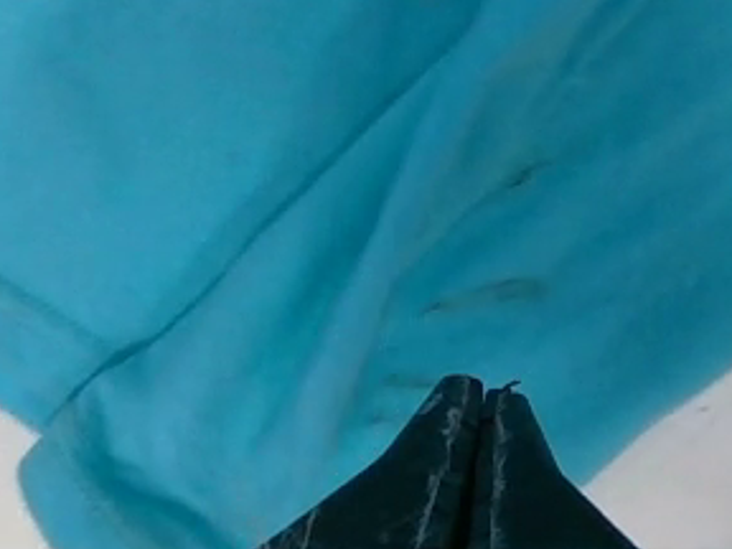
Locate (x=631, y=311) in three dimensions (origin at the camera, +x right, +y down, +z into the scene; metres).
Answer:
(0.050, 0.007, 0.183)

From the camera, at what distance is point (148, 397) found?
0.20 metres

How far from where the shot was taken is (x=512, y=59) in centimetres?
16.2

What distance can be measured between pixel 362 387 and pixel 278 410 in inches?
0.69

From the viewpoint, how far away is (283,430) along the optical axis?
19.9 cm

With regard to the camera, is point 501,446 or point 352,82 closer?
point 501,446

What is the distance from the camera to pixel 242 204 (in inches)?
7.40

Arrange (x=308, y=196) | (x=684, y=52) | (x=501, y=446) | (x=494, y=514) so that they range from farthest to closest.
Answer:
(x=308, y=196) > (x=684, y=52) > (x=501, y=446) > (x=494, y=514)

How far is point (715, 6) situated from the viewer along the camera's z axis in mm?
156

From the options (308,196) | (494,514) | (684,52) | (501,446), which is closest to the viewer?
(494,514)

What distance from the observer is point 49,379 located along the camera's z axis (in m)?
0.21

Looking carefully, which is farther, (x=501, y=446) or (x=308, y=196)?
(x=308, y=196)

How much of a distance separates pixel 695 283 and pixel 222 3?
9.6 cm

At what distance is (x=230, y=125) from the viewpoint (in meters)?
0.18

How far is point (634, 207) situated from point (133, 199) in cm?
9.1

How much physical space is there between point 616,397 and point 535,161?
52mm

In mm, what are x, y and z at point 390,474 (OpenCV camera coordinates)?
(3, 21, 106)

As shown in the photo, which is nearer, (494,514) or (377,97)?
(494,514)

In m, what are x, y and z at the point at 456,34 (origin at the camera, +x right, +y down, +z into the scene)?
(0.015, -0.040, 0.167)

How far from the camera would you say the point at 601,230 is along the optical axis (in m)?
0.18

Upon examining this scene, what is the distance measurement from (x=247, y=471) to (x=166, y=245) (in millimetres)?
47

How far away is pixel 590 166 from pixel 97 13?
0.09 metres

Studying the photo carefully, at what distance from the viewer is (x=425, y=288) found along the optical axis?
18.7cm
